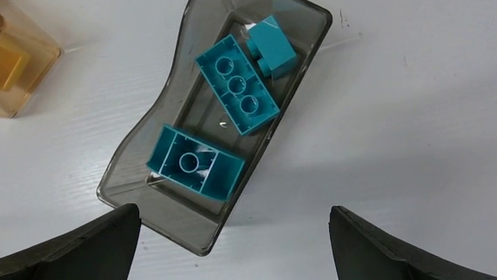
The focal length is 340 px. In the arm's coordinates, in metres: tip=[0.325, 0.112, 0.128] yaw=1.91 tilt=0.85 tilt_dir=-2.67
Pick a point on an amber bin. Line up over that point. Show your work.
Amber bin: at (7, 53)
Going straight down, the gripper lands at: (260, 189)
Error right in the picture ≈ -0.167 m
Error up in the picture ≈ 0.094 m
Picture right, in the arm's axes = (cos(yaw), sin(yaw)) = (cos(1.91), sin(1.91)) = (-0.333, 0.943)
Picture up, in the arm's axes = (-sin(yaw), cos(yaw)) = (-0.943, -0.333)
Move = error right × picture right + error up × picture up = -0.167 × (-0.333, 0.943) + 0.094 × (-0.943, -0.333) = (-0.033, -0.189) m
Target = tip + move = (0.325, 0.112) + (-0.033, -0.189) = (0.292, -0.077) m
Distance to move = √((-0.033)² + (-0.189)²) = 0.192 m
Lined up before the move (within 0.02 m)? 0.192 ≥ 0.02, so no
